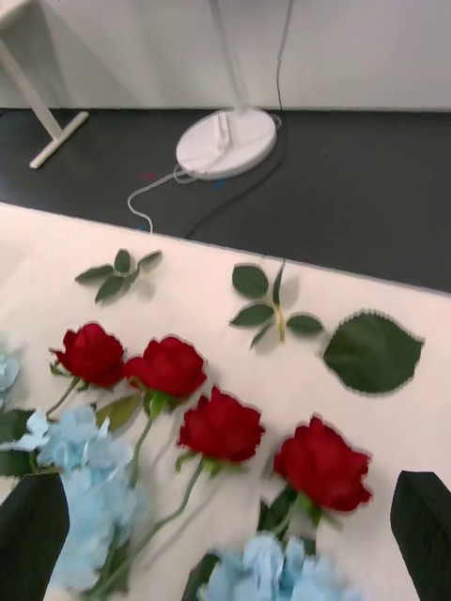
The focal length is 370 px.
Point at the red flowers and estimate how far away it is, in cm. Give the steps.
Location: (220, 423)
Edges: (187, 412), (259, 443)
Size in pixels = sqrt((259 - 187)**2 + (443 - 412)**2) = 78 px
Physical size ~ 7.6 cm
Depth = focal length * physical size / size in pixels = 370 * 7.6 / 78 = 36.1 cm
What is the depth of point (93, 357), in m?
0.43
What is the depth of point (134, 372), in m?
0.41
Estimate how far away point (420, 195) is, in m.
1.45
